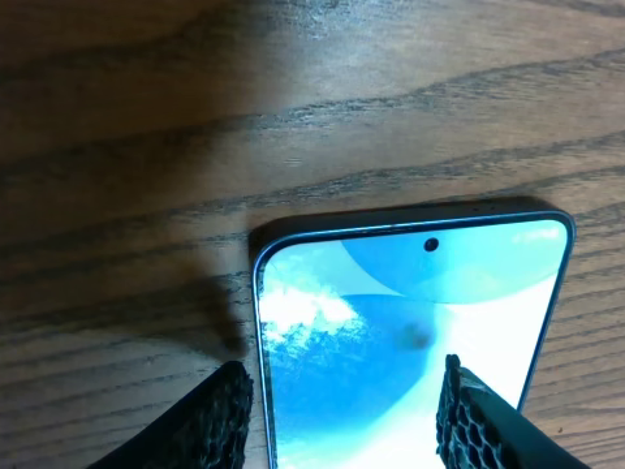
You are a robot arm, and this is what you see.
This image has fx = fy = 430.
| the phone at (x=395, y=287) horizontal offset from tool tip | Right: 0.4 inches. |
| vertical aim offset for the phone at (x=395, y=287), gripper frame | Up: 0.8 inches. |
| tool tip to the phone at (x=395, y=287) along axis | 0.4 inches. |
